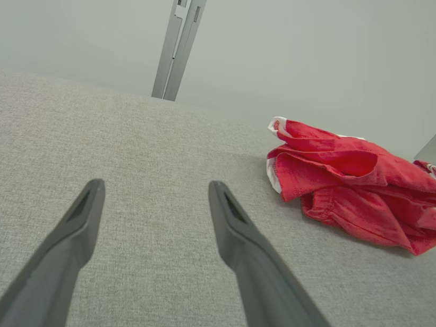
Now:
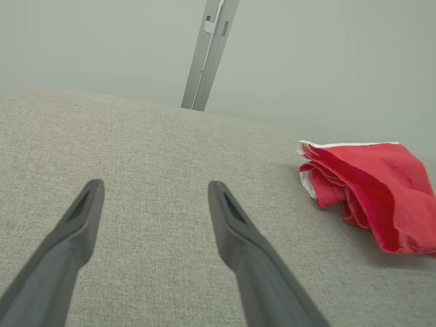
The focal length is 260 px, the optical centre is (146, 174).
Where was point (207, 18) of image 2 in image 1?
[179, 2]
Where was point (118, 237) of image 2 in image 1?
hidden
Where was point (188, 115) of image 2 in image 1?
[152, 104]
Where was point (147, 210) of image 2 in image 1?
hidden
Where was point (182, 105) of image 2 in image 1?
[152, 94]
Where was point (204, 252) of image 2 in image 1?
[152, 256]
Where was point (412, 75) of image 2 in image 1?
[379, 69]
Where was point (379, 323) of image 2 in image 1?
out of view
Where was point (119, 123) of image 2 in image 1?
[74, 111]
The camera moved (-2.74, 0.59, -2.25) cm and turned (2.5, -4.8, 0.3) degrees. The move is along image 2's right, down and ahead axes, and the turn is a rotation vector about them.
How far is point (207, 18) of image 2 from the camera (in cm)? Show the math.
Match in image 1: (179, 2)
Lens distortion: small
Without the rotation = (179, 2) rotated by (-2.5, 4.8, -0.3) degrees = (199, 15)
Shift in x = 199 - 207 = -8 px, too small to triangulate
Depth ~ 65.2 cm
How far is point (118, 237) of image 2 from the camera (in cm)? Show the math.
Match in image 1: hidden, so can't triangulate
Depth ~ 21.2 cm
